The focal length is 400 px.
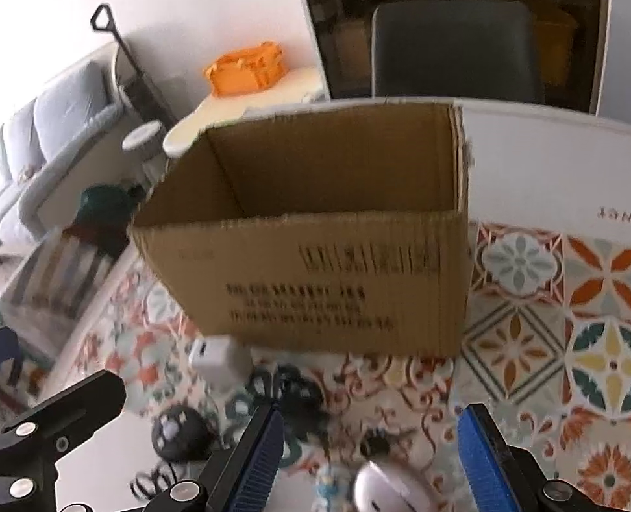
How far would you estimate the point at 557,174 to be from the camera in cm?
42.7

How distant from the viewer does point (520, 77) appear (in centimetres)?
76.0

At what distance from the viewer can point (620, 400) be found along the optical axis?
0.233 meters

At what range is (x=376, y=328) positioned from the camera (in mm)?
289

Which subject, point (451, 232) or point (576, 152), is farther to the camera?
point (576, 152)

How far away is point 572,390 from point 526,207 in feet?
0.724

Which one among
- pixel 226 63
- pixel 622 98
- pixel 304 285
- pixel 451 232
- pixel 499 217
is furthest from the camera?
pixel 226 63

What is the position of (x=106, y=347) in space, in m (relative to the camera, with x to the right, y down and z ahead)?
(-0.254, 0.099, 0.426)

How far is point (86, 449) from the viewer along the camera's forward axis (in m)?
0.338

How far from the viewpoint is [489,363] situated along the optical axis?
0.961 ft

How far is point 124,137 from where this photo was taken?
1.920m

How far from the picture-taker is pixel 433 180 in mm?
348

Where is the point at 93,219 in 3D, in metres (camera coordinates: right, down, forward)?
(-0.358, -0.069, 0.572)

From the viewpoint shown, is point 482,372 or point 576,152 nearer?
point 482,372

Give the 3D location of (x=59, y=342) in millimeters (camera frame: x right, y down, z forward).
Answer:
(-378, 109, 488)

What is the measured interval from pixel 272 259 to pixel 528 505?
21.2 cm

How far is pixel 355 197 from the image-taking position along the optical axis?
0.387m

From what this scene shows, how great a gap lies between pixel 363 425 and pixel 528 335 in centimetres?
15.8

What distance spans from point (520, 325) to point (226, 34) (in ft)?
5.888

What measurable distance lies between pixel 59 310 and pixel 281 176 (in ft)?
1.363

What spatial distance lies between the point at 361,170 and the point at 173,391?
0.903 ft

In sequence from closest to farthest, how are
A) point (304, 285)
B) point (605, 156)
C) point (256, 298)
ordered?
point (304, 285) < point (256, 298) < point (605, 156)
